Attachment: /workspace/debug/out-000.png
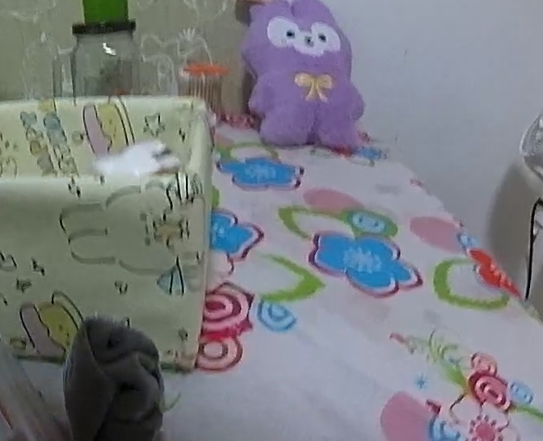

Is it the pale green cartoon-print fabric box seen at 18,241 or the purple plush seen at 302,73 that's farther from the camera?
The purple plush

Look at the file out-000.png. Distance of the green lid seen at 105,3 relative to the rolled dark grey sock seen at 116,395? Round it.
47cm

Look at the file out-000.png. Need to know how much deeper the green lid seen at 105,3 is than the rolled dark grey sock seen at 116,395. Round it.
34cm

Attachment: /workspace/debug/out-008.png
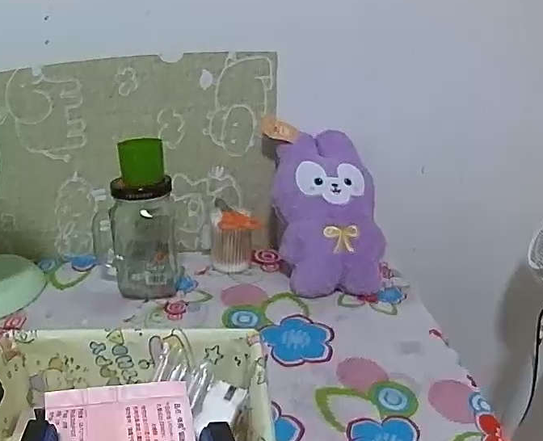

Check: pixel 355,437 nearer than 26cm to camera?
No

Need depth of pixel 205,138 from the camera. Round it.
68cm

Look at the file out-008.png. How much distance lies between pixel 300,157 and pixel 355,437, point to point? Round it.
37cm

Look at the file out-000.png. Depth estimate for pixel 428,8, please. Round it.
68cm

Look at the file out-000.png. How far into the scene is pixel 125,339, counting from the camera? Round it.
16cm

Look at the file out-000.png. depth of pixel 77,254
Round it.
19cm

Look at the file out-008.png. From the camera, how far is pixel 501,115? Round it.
73cm

